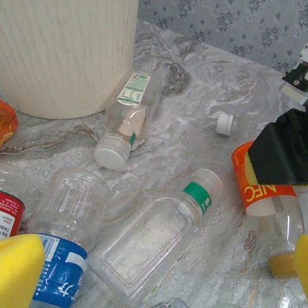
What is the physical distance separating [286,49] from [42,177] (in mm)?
589

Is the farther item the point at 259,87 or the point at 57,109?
the point at 259,87

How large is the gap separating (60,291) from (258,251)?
0.671 ft

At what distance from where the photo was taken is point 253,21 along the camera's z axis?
0.581 metres

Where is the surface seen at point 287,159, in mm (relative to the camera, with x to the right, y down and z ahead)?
(114, 4, 210)

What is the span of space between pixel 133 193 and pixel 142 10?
620 millimetres

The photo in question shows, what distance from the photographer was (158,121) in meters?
0.401

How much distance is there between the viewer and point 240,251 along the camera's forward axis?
27.3cm

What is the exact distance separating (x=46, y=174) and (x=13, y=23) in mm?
173

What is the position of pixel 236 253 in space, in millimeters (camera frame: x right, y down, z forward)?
(92, 109, 272)

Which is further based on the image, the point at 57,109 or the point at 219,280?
the point at 57,109

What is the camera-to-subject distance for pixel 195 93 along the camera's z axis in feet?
1.509

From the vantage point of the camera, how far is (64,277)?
19.7 centimetres

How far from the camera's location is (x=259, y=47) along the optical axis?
0.608 meters

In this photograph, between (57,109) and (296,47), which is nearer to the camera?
(57,109)

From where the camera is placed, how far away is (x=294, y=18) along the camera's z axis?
0.533 m

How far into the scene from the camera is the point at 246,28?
59.8 cm

